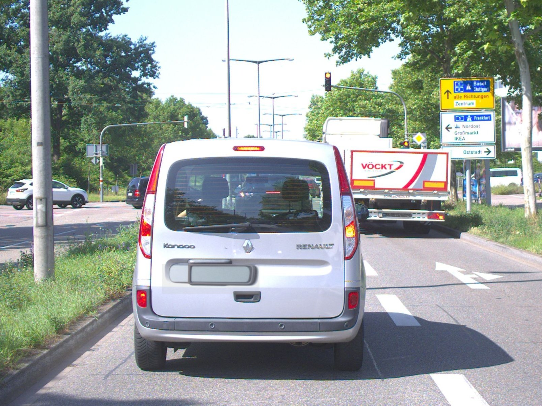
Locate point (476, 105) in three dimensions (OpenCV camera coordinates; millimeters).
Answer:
(7384, -3487, 41516)

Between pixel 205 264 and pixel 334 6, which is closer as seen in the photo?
pixel 205 264

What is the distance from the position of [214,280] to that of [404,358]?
2367 mm

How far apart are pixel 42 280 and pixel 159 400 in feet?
17.8

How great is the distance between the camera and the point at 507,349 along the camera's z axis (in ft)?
34.4

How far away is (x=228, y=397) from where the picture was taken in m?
8.05

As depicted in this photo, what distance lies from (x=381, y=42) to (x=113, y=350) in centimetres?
3481

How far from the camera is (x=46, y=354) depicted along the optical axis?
9022mm

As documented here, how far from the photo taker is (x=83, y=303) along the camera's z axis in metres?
11.4

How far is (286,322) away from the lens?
26.5ft

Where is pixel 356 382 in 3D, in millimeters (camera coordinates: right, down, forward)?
(618, 1292, 8389)

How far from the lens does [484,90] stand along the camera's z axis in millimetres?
41459

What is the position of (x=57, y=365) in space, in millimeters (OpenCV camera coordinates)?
(-1631, 1234, 8886)

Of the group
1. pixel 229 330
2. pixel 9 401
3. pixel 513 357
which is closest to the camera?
pixel 9 401

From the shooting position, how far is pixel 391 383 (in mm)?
8680

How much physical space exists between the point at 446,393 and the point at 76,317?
12.4 ft

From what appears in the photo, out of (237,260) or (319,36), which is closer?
(237,260)

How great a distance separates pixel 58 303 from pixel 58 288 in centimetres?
128

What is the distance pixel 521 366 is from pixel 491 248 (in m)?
16.3

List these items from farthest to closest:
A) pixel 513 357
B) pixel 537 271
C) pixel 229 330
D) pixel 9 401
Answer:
pixel 537 271, pixel 513 357, pixel 229 330, pixel 9 401

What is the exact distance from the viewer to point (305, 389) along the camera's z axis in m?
8.42

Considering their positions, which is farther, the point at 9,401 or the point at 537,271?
the point at 537,271

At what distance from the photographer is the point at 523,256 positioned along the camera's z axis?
871 inches
